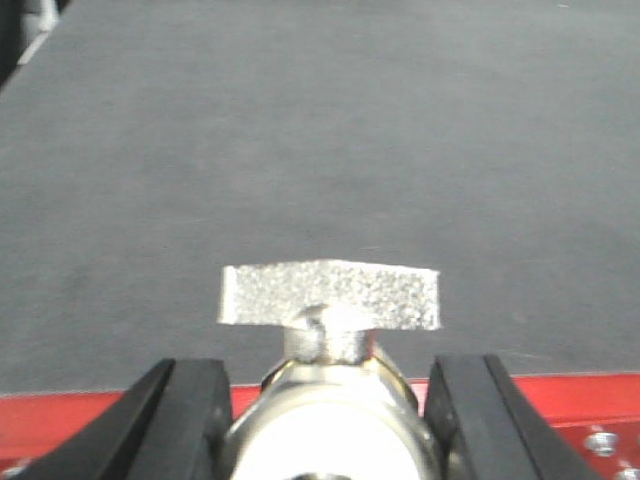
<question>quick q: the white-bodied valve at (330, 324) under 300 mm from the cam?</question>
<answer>yep</answer>
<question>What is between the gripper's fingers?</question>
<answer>A shiny metal fitting with a flat handle</answer>
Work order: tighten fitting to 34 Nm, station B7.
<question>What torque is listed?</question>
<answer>34 Nm</answer>
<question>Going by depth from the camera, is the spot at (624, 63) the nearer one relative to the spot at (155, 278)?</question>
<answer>nope</answer>
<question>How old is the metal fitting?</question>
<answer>The photo can't show how old the metal fitting is.</answer>
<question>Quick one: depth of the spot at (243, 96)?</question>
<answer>640 mm</answer>
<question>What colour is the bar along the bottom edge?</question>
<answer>The bar is red.</answer>
